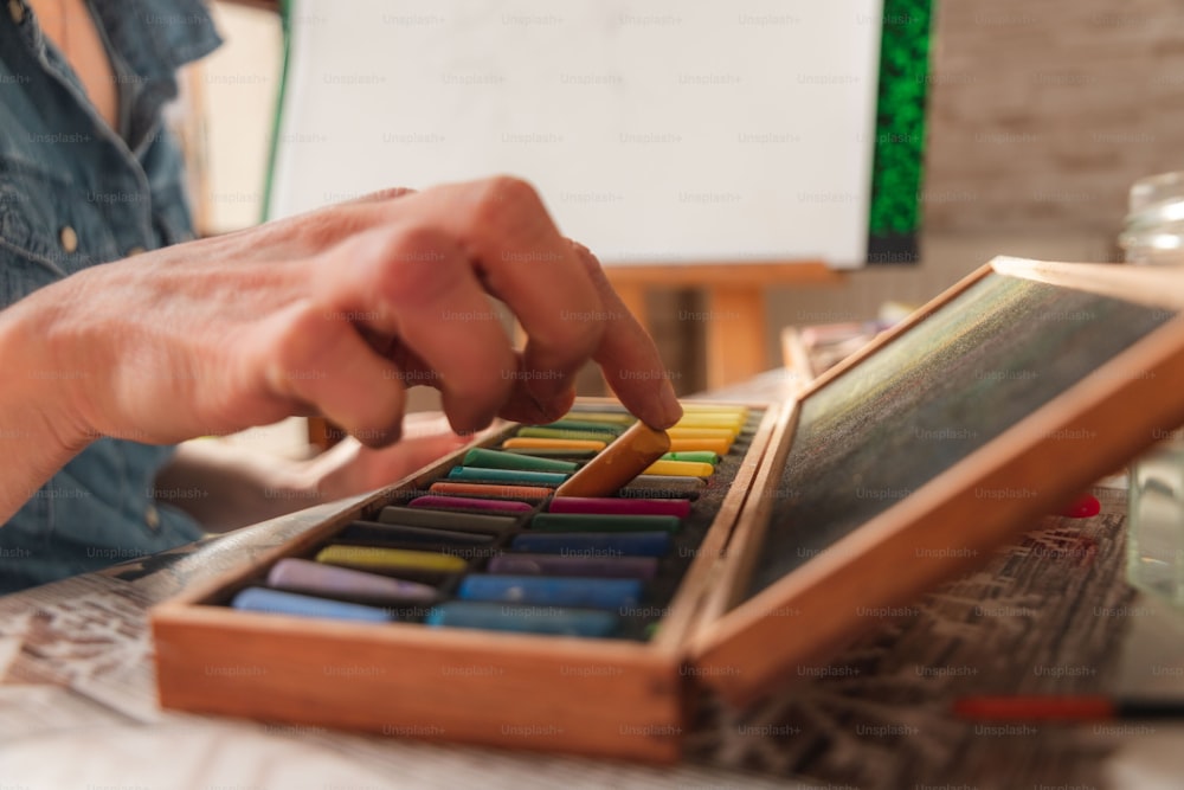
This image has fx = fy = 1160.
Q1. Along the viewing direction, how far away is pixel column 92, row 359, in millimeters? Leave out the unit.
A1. 457

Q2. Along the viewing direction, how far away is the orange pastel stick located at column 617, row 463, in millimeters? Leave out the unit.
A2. 524

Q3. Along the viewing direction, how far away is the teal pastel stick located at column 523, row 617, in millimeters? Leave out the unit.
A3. 366

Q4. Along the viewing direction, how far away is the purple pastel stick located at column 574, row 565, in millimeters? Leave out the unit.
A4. 410

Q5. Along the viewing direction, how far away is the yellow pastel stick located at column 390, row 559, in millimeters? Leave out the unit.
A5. 425

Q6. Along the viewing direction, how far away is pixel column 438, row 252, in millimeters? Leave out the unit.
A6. 412

